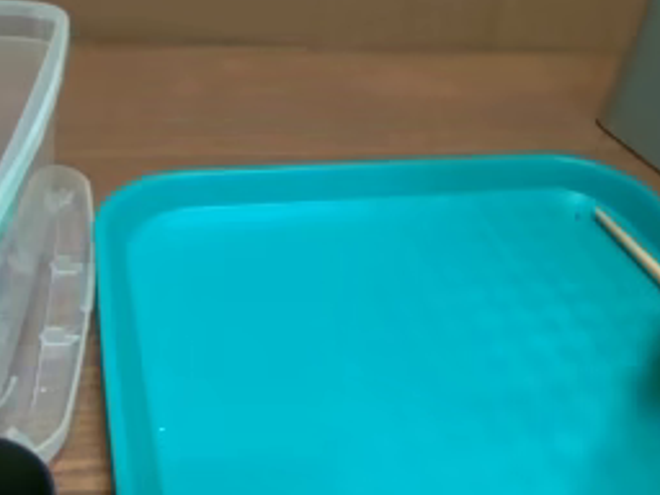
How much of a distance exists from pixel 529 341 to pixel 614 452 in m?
0.06

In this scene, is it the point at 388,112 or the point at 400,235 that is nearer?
the point at 400,235

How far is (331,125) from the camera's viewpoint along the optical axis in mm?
526

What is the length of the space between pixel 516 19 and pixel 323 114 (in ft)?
0.69

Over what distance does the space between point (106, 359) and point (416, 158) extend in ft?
0.82

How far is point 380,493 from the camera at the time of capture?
0.981ft

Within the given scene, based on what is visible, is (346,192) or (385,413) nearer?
(385,413)

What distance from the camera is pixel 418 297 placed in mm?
390

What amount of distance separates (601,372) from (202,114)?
0.28 m

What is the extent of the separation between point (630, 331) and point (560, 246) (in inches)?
2.58

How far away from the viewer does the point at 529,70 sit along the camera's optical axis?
635 mm

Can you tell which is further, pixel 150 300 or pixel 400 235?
pixel 400 235

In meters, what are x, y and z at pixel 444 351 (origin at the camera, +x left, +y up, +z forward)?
(-0.049, -0.044, 0.362)

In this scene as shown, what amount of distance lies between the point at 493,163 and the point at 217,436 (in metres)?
0.24

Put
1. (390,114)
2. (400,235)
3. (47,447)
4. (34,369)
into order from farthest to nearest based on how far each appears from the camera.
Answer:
1. (390,114)
2. (400,235)
3. (34,369)
4. (47,447)

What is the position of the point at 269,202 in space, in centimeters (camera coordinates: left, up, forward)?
(3.2, 2.4, 43.8)

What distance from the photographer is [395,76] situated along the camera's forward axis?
1.960 feet

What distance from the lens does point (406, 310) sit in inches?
15.04

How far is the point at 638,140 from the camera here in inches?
21.05

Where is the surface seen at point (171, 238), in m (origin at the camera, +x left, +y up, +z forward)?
(0.077, 0.005, 0.404)

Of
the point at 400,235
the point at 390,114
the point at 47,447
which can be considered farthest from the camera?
the point at 390,114

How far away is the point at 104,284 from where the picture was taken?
0.35 metres

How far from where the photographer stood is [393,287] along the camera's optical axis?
393 millimetres
